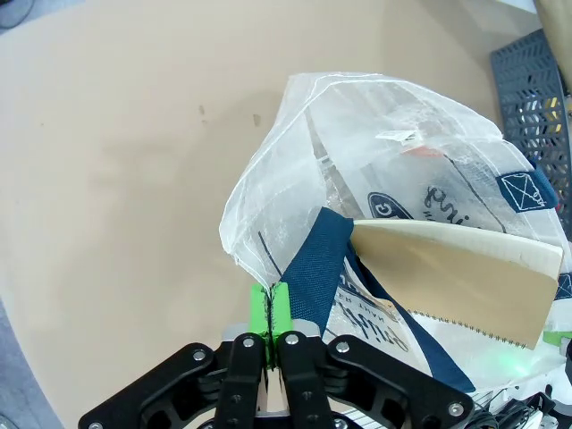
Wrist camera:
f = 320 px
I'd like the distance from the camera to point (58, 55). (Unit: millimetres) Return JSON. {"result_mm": 275}
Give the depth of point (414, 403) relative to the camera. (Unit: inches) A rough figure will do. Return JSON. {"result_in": 3}
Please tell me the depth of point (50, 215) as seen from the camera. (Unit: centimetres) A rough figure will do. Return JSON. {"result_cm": 30}
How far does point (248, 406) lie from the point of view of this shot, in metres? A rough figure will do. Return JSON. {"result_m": 0.08}
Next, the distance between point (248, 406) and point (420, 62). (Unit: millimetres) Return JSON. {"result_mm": 416}
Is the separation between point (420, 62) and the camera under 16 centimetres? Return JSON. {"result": false}
